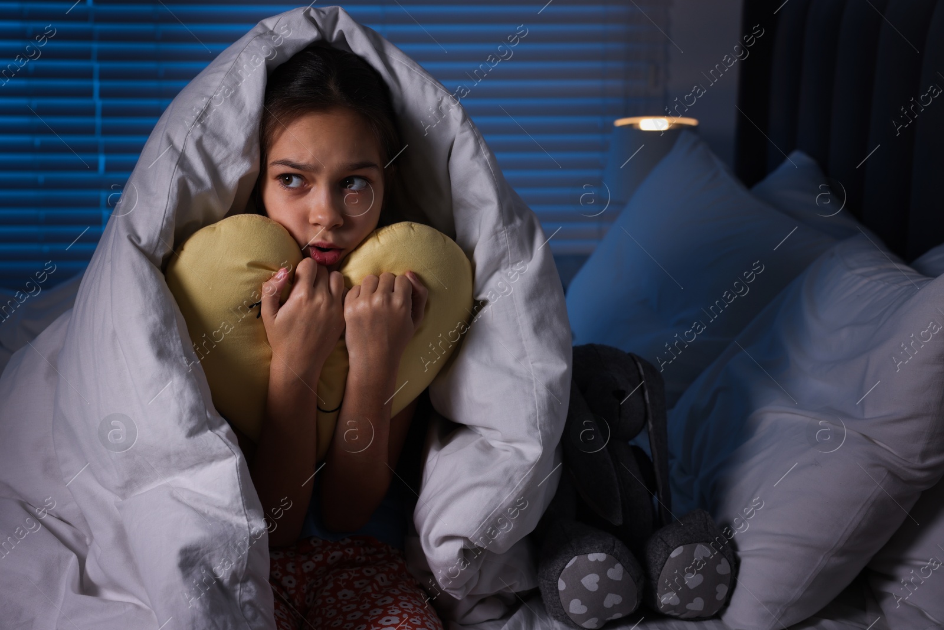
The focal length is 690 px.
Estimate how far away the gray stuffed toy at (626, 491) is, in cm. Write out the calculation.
Edge pixels: (598, 345), (598, 627)
Real size ≈ 38.0 cm
Apparent size = 627 − 345 = 282 px
Depth = focal length × real size ÷ apparent size = 690 × 38.0 ÷ 282 = 93.0 cm
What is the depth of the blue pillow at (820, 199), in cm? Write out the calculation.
Edge pixels: (767, 176), (884, 246)
Real size ≈ 30.4 cm
Apparent size = √((884 − 767)² + (246 − 176)²) = 136 px
Depth = focal length × real size ÷ apparent size = 690 × 30.4 ÷ 136 = 154.2 cm
